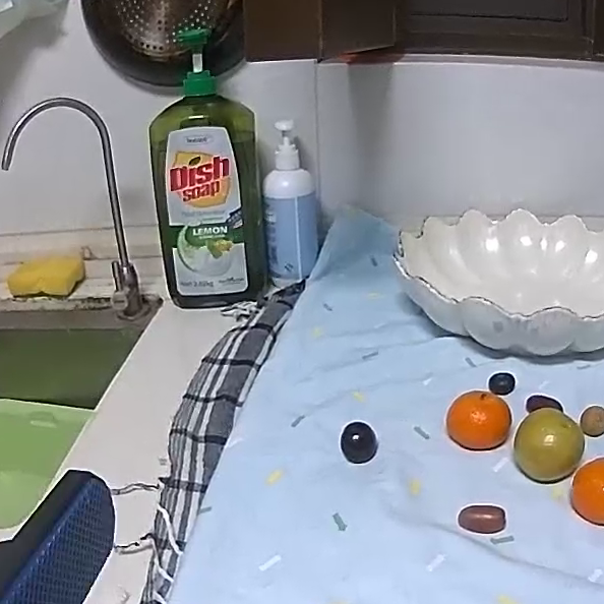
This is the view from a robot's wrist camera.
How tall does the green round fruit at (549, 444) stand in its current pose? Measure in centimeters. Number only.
3.9
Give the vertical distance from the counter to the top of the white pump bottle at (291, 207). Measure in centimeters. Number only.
16.4
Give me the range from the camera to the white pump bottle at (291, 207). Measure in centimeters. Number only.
66.6
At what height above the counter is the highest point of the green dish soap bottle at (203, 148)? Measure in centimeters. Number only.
21.4
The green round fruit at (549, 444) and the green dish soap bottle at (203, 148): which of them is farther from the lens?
green dish soap bottle
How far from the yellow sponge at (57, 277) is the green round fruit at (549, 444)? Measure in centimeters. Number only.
61.2
